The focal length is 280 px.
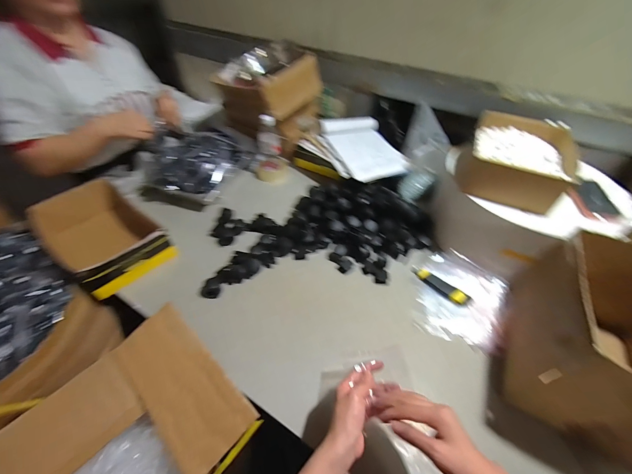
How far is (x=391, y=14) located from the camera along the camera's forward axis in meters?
0.94

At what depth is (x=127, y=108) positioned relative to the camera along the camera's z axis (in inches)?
34.00

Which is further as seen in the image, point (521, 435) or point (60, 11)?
point (60, 11)

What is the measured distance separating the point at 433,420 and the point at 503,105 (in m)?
0.90

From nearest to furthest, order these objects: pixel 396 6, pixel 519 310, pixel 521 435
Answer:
pixel 521 435 < pixel 519 310 < pixel 396 6

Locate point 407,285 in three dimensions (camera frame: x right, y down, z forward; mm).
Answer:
(244, 131, 736)

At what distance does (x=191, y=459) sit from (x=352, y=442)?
0.34 m

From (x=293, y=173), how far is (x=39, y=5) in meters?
0.78

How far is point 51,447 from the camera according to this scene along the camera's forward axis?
0.53 meters

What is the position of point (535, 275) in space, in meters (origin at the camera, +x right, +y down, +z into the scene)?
(0.518, 0.091, 0.648)

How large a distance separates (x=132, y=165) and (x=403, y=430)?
1045 mm

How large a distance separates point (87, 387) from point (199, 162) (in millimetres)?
647

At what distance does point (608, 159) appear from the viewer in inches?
31.66

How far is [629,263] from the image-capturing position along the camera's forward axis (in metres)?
0.54

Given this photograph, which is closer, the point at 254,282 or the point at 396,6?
the point at 254,282

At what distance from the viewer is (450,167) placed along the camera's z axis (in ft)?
2.57

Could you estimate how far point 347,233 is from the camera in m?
0.78

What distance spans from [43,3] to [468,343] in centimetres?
131.6

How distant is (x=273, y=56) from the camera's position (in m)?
1.02

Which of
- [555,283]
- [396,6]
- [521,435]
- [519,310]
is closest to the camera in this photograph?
[521,435]

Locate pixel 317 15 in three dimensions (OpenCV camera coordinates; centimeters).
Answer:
(0.7, -81.3, 101.0)

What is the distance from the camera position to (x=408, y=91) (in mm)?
979

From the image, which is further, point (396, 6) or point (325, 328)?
point (396, 6)
